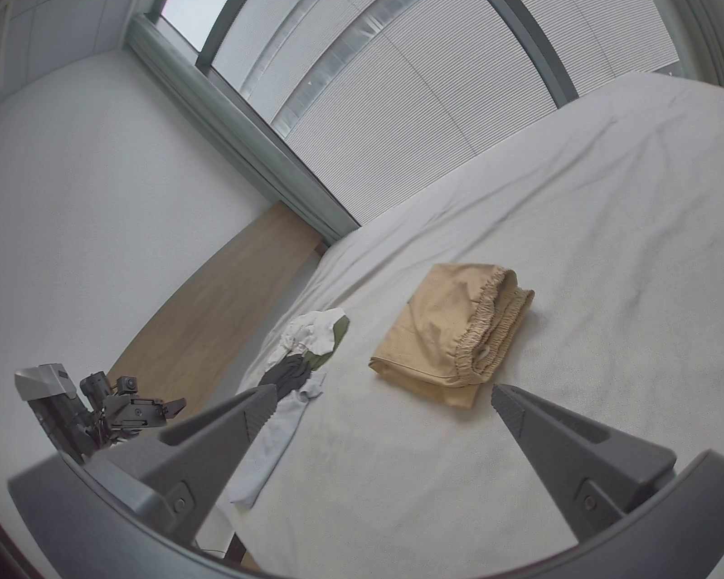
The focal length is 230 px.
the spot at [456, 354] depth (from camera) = 27.0 cm
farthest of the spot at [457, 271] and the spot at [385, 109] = the spot at [385, 109]
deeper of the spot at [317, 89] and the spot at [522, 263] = the spot at [317, 89]
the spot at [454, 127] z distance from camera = 95.0 cm
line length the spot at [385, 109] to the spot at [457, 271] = 106.7 cm
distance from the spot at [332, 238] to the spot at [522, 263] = 134.3 cm
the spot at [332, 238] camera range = 156.6 cm
